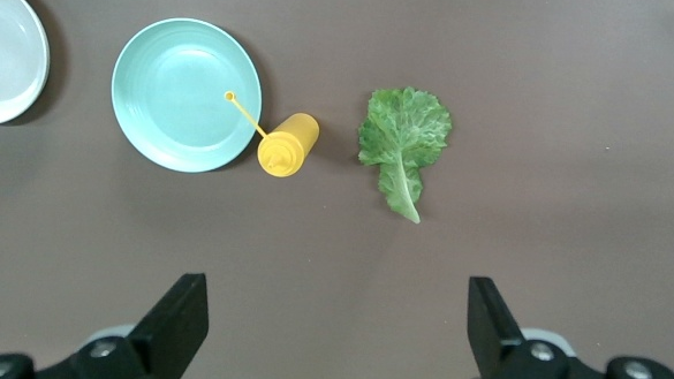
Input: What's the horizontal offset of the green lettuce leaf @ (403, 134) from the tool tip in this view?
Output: It comes to 5.6 centimetres right.
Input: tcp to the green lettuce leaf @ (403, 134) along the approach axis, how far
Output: About 40.6 centimetres.
